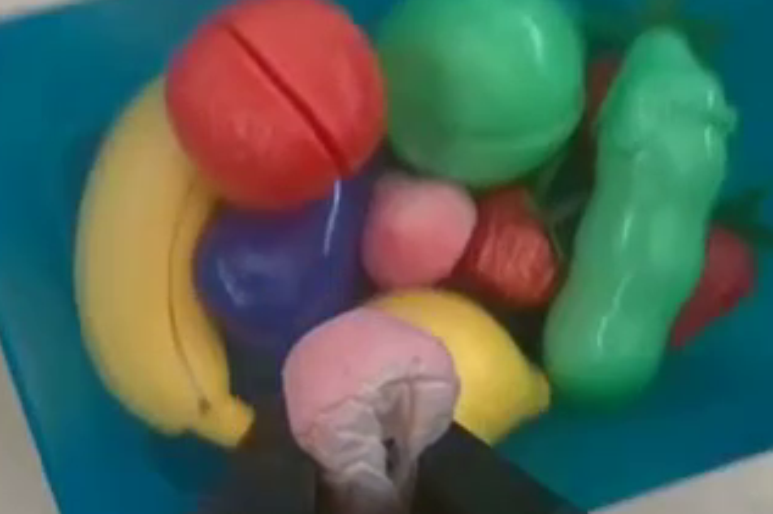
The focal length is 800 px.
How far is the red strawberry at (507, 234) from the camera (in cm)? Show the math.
Physical span ≈ 2.9 cm
Edge pixels: (507, 188), (507, 305)
Span in the image = 305 - 188 = 117 px
Distance = focal length * physical span / span in the image = 800 * 2.9 / 117 = 19.8 cm
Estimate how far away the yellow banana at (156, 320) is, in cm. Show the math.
Physical span ≈ 7.6 cm
Edge pixels: (122, 116), (176, 433)
Span in the image = sqrt((176 - 122)^2 + (433 - 116)^2) = 322 px
Distance = focal length * physical span / span in the image = 800 * 7.6 / 322 = 18.9 cm
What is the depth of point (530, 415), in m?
0.191
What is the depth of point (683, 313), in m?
0.203
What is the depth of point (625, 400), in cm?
19.3
